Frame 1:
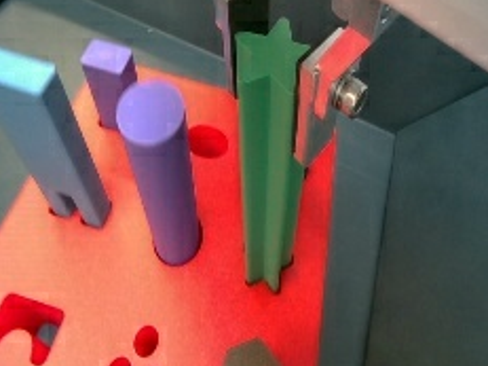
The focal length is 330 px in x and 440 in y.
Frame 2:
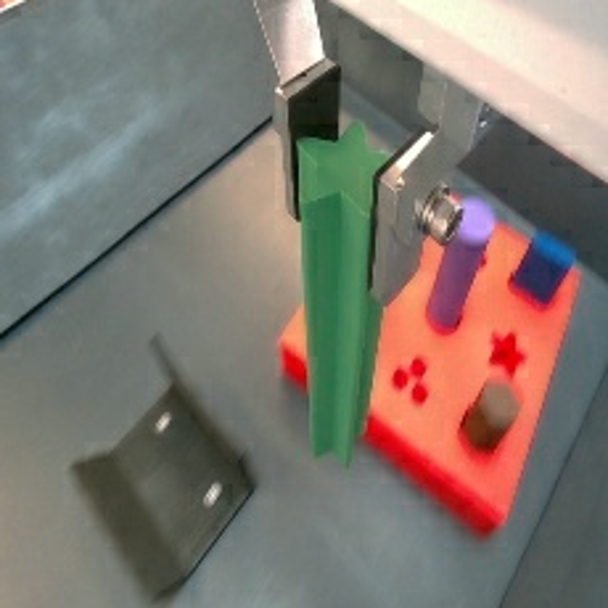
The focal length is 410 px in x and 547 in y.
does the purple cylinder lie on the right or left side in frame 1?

left

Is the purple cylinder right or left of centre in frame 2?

right

